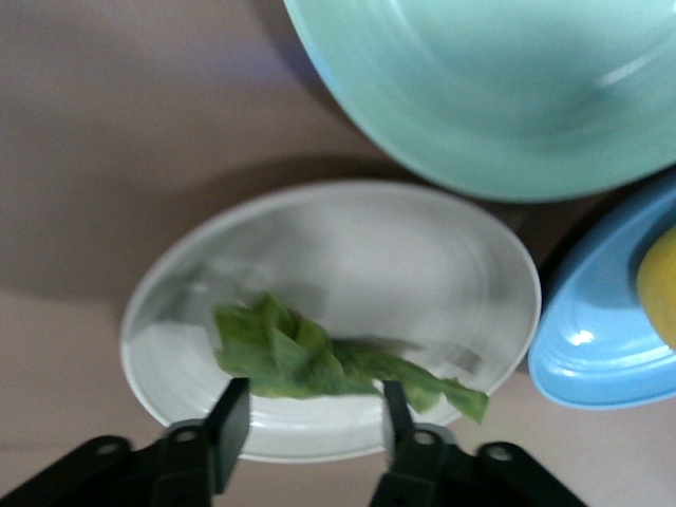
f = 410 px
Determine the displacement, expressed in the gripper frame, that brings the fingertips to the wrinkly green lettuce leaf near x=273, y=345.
left: 0.017 m, then up: 0.026 m, then forward: 0.004 m
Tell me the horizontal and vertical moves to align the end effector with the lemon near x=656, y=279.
right: 0.165 m, then up: 0.049 m
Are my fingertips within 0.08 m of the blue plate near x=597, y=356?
no
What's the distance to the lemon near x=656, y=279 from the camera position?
0.199 m
